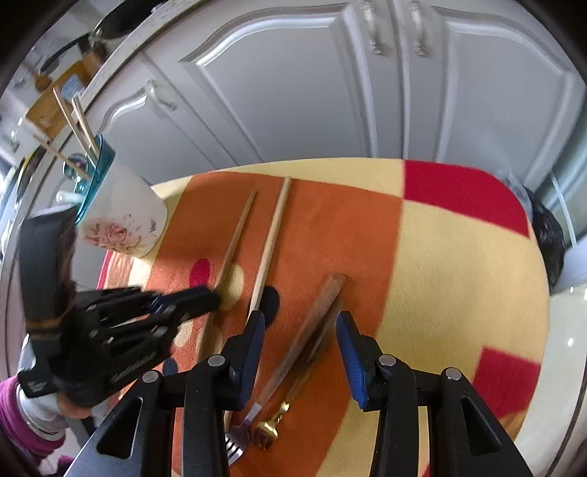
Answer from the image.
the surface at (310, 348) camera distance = 15 centimetres.
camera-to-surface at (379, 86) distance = 29 centimetres.
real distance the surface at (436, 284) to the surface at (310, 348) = 10 centimetres.
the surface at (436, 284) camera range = 14 centimetres.
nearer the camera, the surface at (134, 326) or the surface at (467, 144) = The surface at (134, 326).
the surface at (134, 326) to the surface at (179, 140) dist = 59 centimetres.
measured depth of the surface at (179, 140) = 50 centimetres.
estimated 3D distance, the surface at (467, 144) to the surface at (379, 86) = 24 centimetres.
